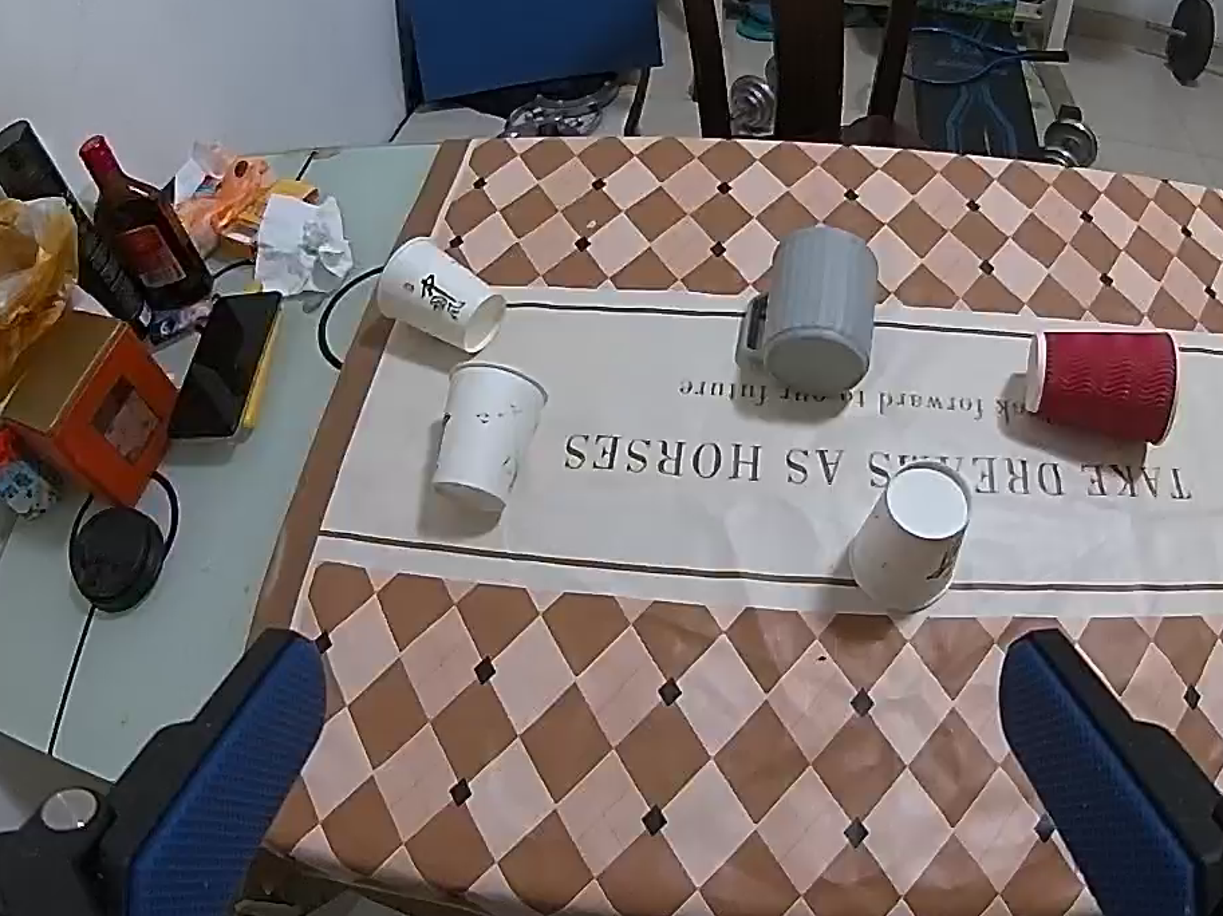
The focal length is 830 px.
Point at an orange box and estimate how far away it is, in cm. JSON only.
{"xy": [95, 410], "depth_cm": 44.8}
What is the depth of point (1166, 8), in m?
1.94
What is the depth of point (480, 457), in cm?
45.8
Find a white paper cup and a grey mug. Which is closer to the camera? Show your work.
White paper cup: at (906, 537), depth ≈ 39.9 cm
Grey mug: at (813, 326), depth ≈ 49.2 cm
Compare the depths: 39.9 < 49.2
Closer to the camera: white paper cup
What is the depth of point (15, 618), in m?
0.46
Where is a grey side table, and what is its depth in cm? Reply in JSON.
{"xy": [117, 663], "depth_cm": 44.3}
